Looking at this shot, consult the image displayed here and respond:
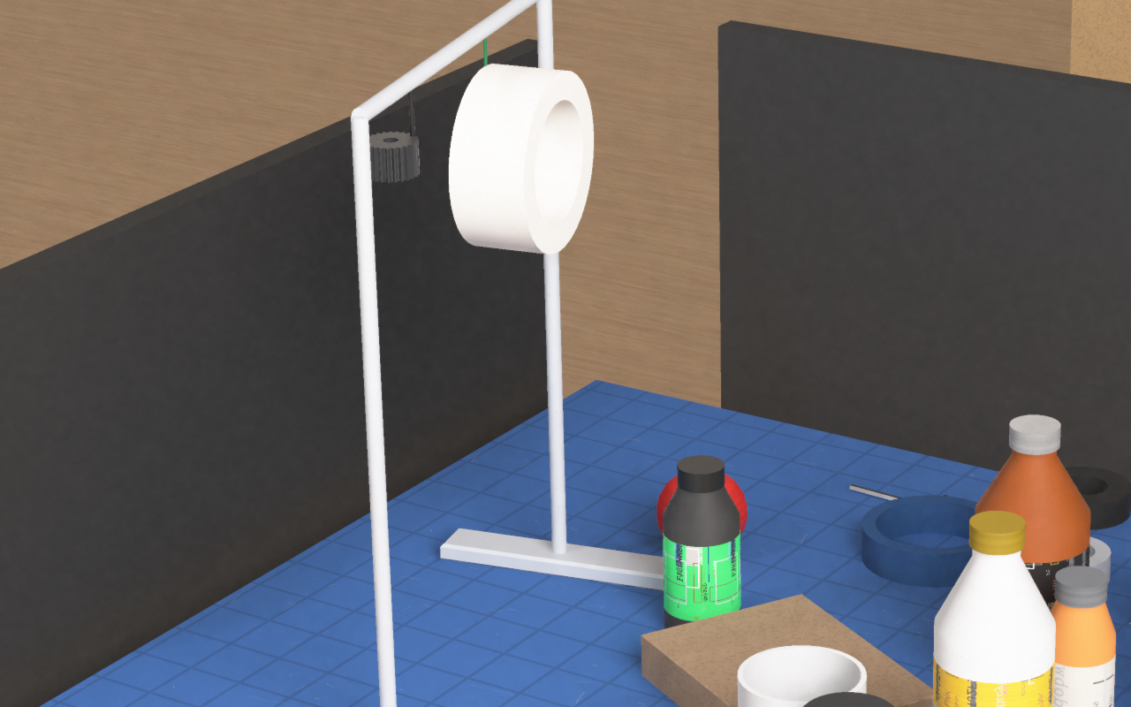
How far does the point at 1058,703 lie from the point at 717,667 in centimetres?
21.3

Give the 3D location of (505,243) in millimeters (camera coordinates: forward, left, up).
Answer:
(2056, 36, 66)

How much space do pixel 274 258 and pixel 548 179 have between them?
10.72 inches

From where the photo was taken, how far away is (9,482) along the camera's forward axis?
2.120m

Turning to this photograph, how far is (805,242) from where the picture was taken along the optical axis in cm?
268.9

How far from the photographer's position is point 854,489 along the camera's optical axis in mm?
2386

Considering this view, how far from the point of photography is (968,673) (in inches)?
73.19

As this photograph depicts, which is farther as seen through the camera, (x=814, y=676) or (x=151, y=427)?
(x=151, y=427)

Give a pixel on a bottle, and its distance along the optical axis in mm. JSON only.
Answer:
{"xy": [1083, 639], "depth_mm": 1973}

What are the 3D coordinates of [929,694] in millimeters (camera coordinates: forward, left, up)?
(2041, -216, -202)

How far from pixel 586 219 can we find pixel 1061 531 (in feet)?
12.490

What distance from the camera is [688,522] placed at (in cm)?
215.0

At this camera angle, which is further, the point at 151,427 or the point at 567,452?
the point at 567,452

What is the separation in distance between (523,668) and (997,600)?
1.314ft

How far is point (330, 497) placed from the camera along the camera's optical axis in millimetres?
2408

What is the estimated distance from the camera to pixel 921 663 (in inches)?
84.36

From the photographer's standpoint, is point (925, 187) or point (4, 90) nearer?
point (925, 187)

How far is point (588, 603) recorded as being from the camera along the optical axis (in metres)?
2.235
